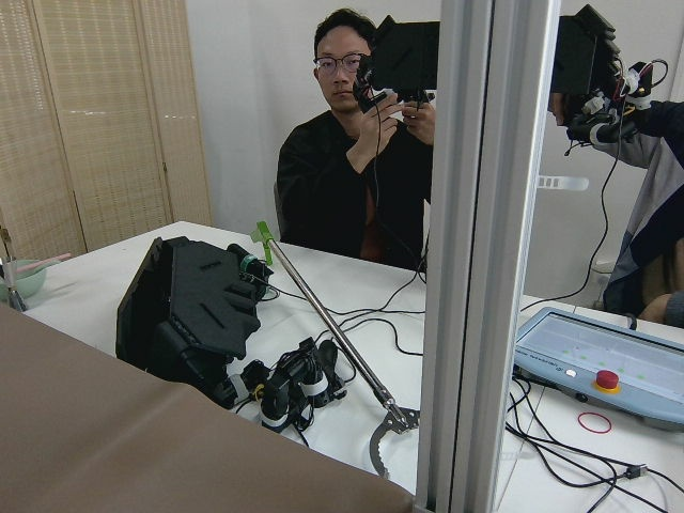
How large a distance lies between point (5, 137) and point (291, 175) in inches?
35.97

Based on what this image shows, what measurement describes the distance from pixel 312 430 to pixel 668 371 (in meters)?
0.556

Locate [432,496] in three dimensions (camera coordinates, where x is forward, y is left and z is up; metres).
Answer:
(0.421, -0.076, -0.206)

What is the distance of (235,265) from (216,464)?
0.440m

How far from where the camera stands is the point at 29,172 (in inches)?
64.56

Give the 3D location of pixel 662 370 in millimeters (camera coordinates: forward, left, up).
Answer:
(768, -497, -180)

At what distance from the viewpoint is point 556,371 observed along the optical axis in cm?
77.1

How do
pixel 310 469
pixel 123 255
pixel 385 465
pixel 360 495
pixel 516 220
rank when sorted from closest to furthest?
pixel 516 220 → pixel 360 495 → pixel 310 469 → pixel 385 465 → pixel 123 255

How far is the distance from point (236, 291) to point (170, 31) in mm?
1737

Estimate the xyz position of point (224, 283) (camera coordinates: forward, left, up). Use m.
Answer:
(0.840, 0.201, -0.049)

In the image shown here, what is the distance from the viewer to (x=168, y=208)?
7.438 ft

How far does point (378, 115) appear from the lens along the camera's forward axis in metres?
1.106

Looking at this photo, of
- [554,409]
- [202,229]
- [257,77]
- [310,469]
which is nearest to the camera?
[310,469]

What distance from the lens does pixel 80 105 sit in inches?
72.00

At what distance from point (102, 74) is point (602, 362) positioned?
1.925 metres

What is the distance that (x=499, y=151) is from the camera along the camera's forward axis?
0.984 feet

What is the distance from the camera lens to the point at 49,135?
1.742 m

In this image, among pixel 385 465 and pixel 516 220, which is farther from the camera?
pixel 385 465

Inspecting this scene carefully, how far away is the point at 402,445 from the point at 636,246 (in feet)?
2.662

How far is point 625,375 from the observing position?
0.759 metres

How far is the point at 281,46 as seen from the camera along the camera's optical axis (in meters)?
2.589

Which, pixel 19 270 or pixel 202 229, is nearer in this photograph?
pixel 19 270

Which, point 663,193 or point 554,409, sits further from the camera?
point 663,193
